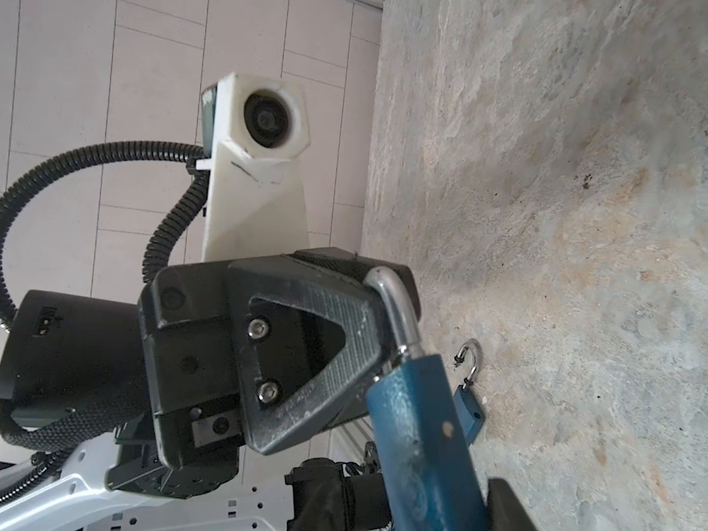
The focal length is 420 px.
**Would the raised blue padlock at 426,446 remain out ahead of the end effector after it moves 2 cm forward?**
No

